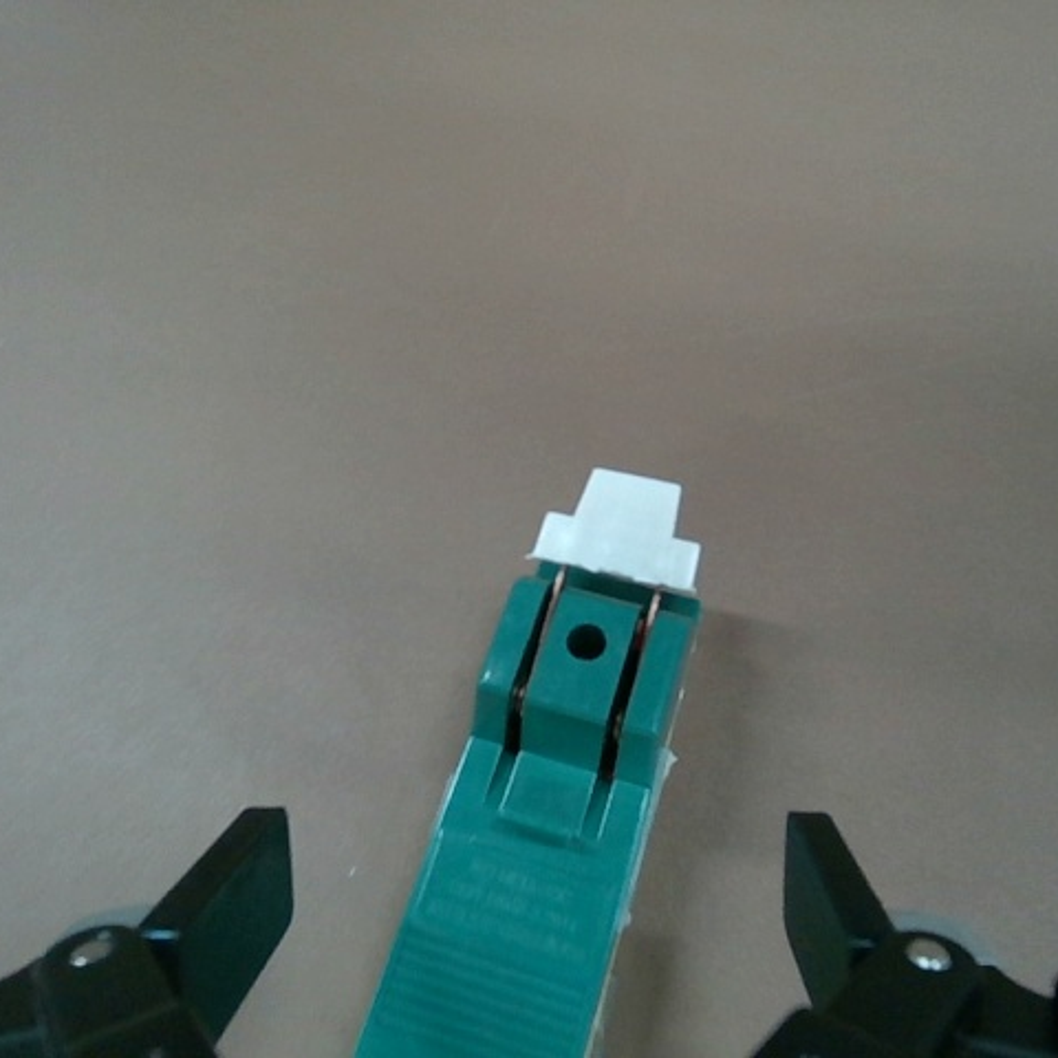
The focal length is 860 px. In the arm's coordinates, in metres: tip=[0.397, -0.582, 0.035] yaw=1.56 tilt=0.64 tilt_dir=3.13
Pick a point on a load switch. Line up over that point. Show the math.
Load switch: pixel (552, 862)
Going straight down, the gripper lands at: (543, 878)
Offset right in the image ≈ 0.002 m
Offset up in the image ≈ 0.003 m
Image right, in the arm's axes = (cos(yaw), sin(yaw)) = (cos(1.56), sin(1.56)) = (0.011, 1.000)
Image up, in the arm's axes = (-sin(yaw), cos(yaw)) = (-1.000, 0.011)
Move = offset right × image right + offset up × image up = 0.002 × (0.011, 1.000) + 0.003 × (-1.000, 0.011) = (-0.003, 0.002) m
Goal = tip + move = (0.397, -0.582) + (-0.003, 0.002) = (0.394, -0.580) m
Length of the move = √((-0.003)² + 0.002²) = 0.004 m
Lined up before moving (within 0.02 m)? 0.004 < 0.02, so yes
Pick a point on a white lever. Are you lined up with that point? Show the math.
White lever: pixel (618, 527)
Going straight down, the gripper lands at: (543, 878)
Offset right in the image ≈ 0.017 m
Offset up in the image ≈ 0.075 m
Image right, in the arm's axes = (cos(yaw), sin(yaw)) = (cos(1.56), sin(1.56)) = (0.011, 1.000)
Image up, in the arm's axes = (-sin(yaw), cos(yaw)) = (-1.000, 0.011)
Move = offset right × image right + offset up × image up = 0.017 × (0.011, 1.000) + 0.075 × (-1.000, 0.011) = (-0.075, 0.018) m
Goal = tip + move = (0.397, -0.582) + (-0.075, 0.018) = (0.322, -0.564) m
Length of the move = √((-0.075)² + 0.018²) = 0.077 m
Lined up (within 0.02 m)? 0.077 ≥ 0.02, so no
